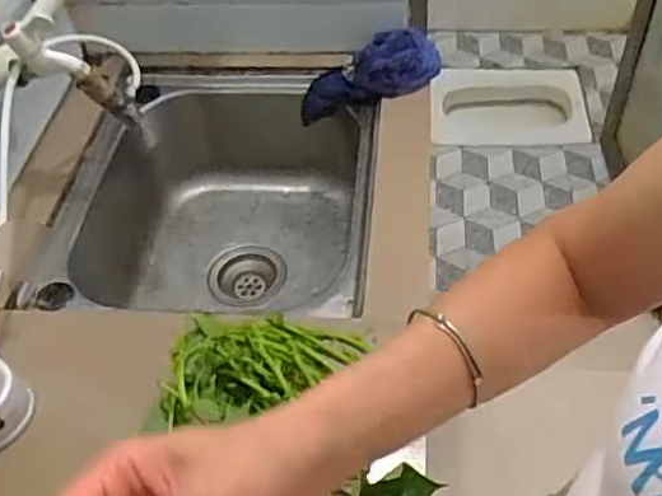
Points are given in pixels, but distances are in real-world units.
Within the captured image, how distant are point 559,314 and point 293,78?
27.12 inches

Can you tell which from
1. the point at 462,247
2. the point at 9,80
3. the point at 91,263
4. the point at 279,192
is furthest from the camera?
the point at 462,247

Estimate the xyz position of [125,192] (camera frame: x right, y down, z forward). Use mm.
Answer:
(-290, -78, 1028)

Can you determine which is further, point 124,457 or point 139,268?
point 139,268

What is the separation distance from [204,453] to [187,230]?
789mm

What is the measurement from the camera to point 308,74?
3.296 ft

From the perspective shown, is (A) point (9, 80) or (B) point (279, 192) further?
(B) point (279, 192)

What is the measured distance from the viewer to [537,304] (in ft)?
1.29

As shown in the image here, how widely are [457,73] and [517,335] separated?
79.49 inches

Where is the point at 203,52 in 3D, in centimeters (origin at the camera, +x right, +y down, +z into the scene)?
(-18.0, -27.6, 102.3)

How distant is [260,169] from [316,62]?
18.3 centimetres

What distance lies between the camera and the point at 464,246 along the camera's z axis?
1820 mm

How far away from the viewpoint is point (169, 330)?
78.5 cm

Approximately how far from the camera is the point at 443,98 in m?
2.26

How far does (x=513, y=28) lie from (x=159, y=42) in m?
1.72

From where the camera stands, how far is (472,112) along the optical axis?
7.523ft

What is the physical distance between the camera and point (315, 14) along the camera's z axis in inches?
38.52

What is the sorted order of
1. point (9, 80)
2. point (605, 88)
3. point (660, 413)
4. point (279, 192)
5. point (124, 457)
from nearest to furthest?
point (660, 413)
point (124, 457)
point (9, 80)
point (279, 192)
point (605, 88)

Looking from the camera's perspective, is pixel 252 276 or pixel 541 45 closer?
pixel 252 276

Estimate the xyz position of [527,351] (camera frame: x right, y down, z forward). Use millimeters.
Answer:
(110, 58, 398)

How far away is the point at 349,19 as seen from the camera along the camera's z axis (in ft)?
3.23

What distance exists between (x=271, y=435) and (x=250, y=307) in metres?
0.69

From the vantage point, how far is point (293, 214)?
1090 millimetres
